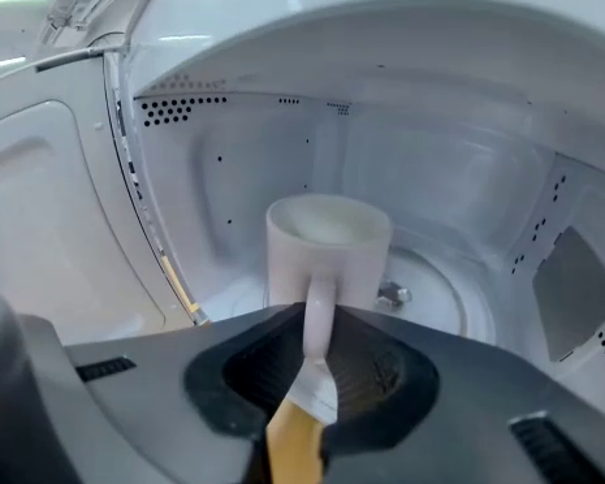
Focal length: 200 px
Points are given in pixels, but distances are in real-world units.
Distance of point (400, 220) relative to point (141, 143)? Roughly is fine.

My estimate is 32 centimeters.

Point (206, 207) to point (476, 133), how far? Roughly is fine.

Looks like 31 centimeters.

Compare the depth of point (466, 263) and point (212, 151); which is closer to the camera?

That's point (212, 151).

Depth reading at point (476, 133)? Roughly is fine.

17 centimeters, roughly.

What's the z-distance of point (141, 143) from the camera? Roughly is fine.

Depth: 9 centimeters.

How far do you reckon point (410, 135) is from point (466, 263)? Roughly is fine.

They're about 20 centimeters apart.

